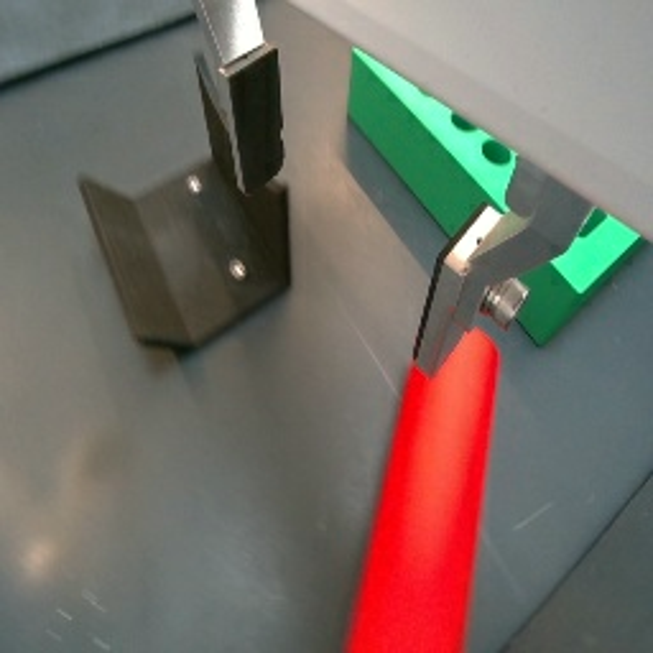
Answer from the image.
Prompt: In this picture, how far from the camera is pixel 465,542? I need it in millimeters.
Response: Its depth is about 184 mm.

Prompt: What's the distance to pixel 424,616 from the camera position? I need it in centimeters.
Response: 16.7 cm.

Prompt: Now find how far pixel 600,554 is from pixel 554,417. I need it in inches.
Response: My estimate is 2.6 in.

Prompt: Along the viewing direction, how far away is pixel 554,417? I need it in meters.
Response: It's about 0.258 m away.

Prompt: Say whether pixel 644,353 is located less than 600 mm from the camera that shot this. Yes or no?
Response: yes

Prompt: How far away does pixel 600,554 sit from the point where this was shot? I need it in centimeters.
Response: It's 21.4 cm away.

